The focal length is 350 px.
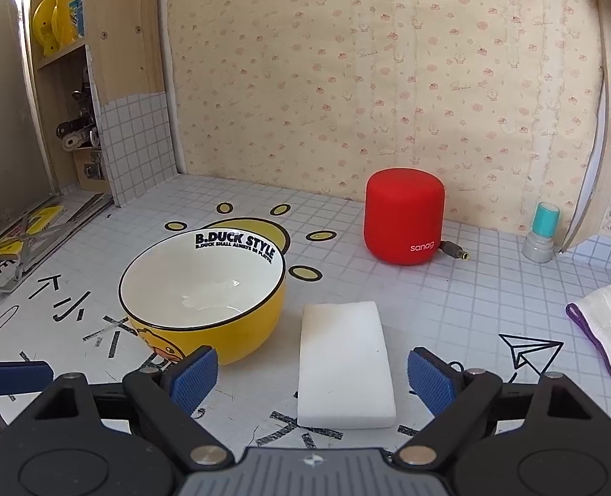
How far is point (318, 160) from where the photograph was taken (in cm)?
47.1

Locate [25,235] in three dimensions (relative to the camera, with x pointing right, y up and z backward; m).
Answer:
(-0.418, 0.025, -0.412)

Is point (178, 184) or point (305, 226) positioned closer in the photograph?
point (305, 226)

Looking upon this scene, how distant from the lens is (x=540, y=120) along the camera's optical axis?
0.31 metres

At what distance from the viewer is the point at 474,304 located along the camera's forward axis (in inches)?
11.43

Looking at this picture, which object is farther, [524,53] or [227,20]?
[227,20]

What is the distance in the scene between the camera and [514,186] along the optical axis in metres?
0.36

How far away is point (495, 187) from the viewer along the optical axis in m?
0.38

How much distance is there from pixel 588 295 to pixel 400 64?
0.32 meters

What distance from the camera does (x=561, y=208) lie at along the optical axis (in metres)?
0.34

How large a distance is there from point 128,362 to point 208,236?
0.396 ft

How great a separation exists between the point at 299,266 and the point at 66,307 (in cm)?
24.3

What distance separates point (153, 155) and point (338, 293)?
0.40 meters

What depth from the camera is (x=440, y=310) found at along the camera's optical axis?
28.8 cm

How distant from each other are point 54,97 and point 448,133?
656mm

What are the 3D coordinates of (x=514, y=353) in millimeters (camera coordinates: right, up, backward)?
(165, -82, -237)

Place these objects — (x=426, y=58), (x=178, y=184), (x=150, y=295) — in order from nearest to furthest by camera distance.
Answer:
(x=150, y=295) < (x=426, y=58) < (x=178, y=184)

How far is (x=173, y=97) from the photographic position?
51.6 cm

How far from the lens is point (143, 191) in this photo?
52.3cm

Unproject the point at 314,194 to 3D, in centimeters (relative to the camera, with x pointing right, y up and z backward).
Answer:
(1.3, 7.4, -49.3)

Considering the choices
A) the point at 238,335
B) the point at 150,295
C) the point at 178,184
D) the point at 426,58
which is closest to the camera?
the point at 238,335

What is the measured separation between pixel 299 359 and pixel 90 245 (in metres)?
0.33

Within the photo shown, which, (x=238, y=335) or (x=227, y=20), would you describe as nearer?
(x=238, y=335)
